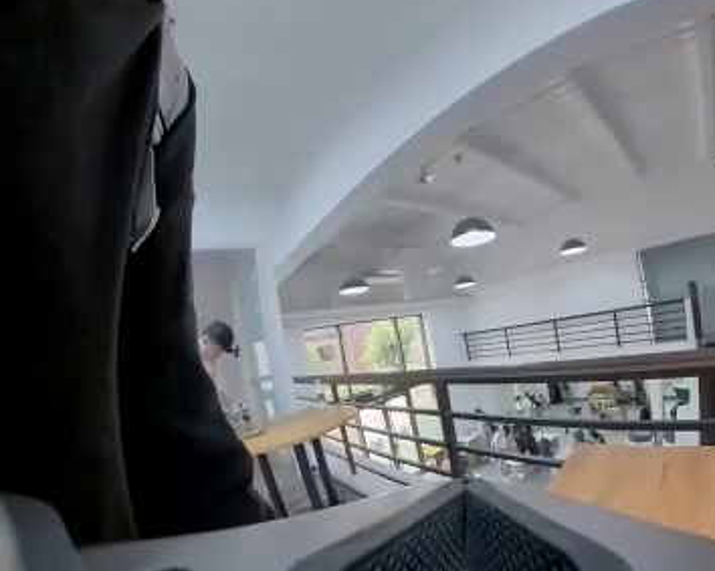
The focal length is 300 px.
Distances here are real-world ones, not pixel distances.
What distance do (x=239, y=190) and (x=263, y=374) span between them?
6.091ft

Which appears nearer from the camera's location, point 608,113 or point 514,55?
point 514,55

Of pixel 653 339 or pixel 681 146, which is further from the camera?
pixel 653 339

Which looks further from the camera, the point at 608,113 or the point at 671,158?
the point at 671,158

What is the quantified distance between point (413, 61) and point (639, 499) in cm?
202.6

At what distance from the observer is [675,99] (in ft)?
7.54

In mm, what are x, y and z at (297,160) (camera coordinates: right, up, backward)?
(-576, 1135, -2896)

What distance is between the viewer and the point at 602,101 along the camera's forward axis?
2805 mm

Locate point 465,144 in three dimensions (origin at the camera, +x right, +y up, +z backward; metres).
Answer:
(1.343, 1.976, -3.888)

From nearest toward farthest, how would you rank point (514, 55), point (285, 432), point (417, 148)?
point (514, 55)
point (417, 148)
point (285, 432)

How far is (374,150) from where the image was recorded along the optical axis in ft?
5.73

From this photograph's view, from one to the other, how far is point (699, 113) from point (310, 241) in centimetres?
536.4

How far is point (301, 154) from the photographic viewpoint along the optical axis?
2813mm

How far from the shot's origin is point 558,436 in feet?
16.45

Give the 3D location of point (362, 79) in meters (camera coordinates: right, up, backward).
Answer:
(-0.046, 1.357, -1.941)

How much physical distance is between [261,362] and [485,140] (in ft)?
12.81

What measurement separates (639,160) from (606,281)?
8.506ft

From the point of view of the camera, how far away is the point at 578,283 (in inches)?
216.40

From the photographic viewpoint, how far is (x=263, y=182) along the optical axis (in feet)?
11.13

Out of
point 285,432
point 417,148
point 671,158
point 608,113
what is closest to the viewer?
point 417,148

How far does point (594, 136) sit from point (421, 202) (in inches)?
120.74

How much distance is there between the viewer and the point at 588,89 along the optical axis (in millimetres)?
2699

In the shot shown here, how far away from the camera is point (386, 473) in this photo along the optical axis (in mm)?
2064
